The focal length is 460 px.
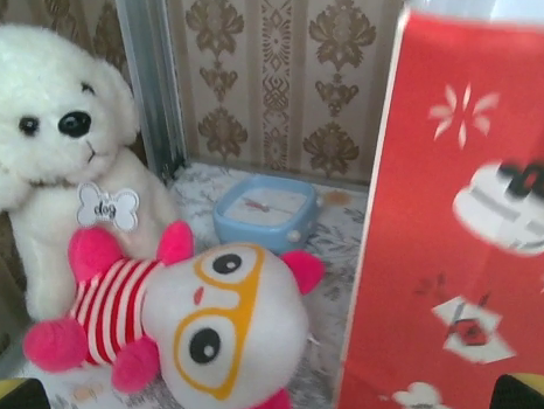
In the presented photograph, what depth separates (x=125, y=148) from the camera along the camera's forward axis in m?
0.389

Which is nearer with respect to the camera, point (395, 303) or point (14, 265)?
point (395, 303)

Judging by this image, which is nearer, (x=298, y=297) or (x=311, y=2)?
(x=298, y=297)

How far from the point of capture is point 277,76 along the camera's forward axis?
52.7cm

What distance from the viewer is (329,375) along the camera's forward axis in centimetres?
34.1

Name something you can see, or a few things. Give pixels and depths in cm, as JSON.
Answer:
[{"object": "striped doll", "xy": [221, 341], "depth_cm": 27.8}]

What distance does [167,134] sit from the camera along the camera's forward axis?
1.962ft

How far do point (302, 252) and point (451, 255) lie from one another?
0.163 metres

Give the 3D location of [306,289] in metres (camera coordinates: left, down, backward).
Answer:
(-0.026, 0.064, -0.340)

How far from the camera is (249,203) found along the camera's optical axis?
453 millimetres

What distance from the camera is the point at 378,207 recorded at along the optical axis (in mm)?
210

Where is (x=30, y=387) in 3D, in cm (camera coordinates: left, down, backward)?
(4.8, 3.6, -8.6)

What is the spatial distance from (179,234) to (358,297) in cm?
15.9

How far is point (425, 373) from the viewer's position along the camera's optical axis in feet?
0.809

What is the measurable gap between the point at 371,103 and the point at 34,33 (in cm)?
33.7

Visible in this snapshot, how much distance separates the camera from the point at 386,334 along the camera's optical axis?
248 millimetres

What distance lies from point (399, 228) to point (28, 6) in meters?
0.358

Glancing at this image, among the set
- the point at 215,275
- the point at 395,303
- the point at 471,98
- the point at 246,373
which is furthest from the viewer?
the point at 215,275
